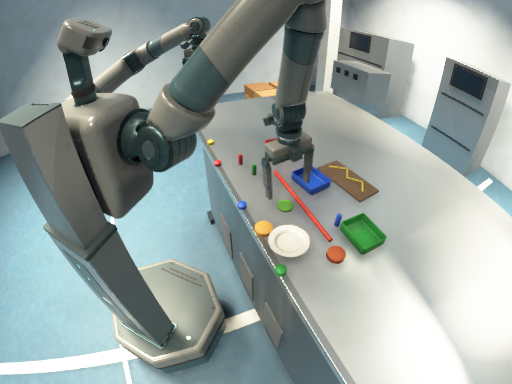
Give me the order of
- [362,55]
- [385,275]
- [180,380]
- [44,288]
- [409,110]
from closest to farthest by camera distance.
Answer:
[385,275] → [180,380] → [44,288] → [362,55] → [409,110]

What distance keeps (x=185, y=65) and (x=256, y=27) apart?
5.59 inches

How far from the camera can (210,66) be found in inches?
15.26

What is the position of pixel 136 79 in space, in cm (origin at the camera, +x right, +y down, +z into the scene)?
(-182.8, -172.1, 339.7)

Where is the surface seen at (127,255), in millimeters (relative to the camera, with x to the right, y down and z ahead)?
(-364, 180, 654)

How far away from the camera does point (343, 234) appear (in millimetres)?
686

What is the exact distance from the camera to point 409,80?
3393mm

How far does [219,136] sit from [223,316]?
85.0 cm

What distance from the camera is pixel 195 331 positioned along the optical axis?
1.005m

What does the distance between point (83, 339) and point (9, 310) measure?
0.770 m

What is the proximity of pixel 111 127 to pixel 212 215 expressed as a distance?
4.713 feet

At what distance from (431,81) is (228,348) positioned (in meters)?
4.171

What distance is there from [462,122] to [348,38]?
7.231 feet

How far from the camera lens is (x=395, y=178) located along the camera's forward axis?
2.939 feet

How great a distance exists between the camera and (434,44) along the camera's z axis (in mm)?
2709

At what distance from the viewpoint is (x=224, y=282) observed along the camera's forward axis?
149.5cm

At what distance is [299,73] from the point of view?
48.8 cm

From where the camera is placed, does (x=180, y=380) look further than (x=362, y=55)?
No

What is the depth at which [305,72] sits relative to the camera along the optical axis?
487mm

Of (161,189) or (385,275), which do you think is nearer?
(385,275)

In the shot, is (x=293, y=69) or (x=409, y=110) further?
(x=409, y=110)

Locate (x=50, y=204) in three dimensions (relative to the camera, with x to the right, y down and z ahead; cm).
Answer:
(-45.8, 2.8, 44.7)

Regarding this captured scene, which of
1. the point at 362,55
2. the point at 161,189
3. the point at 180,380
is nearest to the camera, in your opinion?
the point at 180,380
